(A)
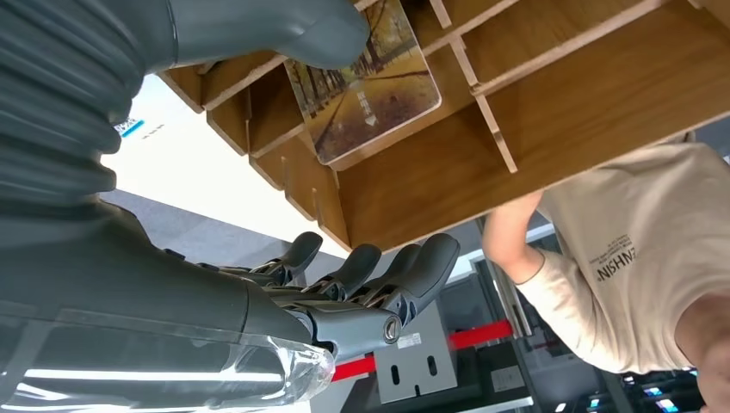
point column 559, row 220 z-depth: 75.2cm
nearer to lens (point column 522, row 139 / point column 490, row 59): point column 490, row 59
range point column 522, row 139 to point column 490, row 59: 5.3cm
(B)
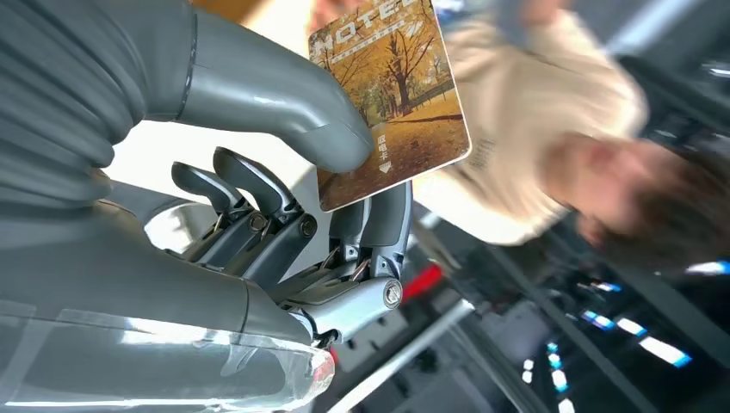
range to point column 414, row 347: 88.1cm
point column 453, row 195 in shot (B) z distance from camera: 74.5cm
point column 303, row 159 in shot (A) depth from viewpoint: 20.7cm
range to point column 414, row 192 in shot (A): 20.5cm
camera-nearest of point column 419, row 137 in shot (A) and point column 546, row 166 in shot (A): point column 546, row 166 in shot (A)
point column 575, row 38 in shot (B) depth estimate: 73.5cm
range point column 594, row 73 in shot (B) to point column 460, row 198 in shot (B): 36.1cm
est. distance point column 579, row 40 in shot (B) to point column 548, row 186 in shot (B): 31.0cm
